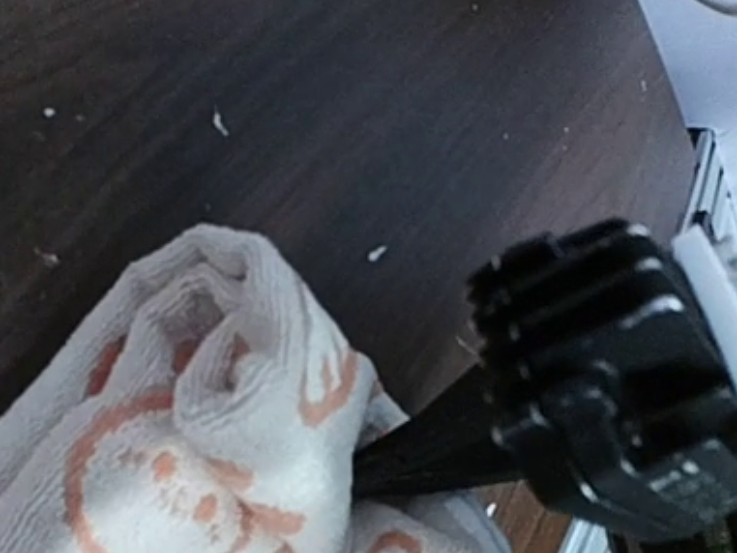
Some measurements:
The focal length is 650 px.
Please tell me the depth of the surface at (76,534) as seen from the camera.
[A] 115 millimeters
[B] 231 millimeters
[A] 115 millimeters
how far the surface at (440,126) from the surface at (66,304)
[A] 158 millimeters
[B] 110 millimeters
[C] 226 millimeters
[A] 158 millimeters
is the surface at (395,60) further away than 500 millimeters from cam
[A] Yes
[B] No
[B] No
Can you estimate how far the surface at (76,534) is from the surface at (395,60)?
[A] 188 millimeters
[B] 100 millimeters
[A] 188 millimeters
